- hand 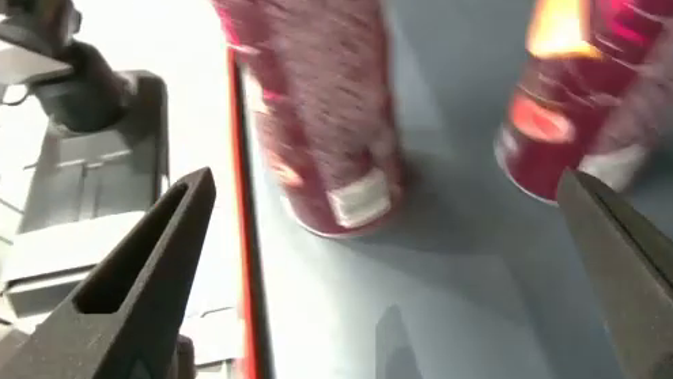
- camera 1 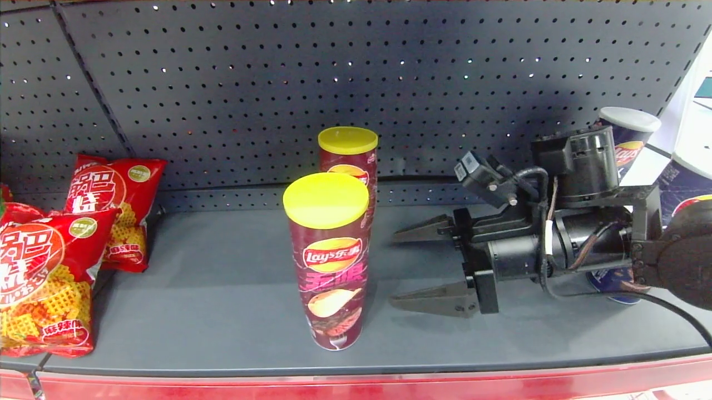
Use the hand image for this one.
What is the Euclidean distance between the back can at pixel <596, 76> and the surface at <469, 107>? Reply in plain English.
~11.1 cm
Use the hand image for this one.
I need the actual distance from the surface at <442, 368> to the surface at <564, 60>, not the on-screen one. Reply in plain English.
Close to 13.1 cm.
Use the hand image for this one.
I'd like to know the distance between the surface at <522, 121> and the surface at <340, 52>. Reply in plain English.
Somewhere around 10.6 cm.
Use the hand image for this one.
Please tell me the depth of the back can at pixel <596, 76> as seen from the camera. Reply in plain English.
Its depth is about 14.9 cm.
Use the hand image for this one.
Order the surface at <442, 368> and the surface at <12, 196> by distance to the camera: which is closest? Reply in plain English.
The surface at <442, 368> is closer to the camera.
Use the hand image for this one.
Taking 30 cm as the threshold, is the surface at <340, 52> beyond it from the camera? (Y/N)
N
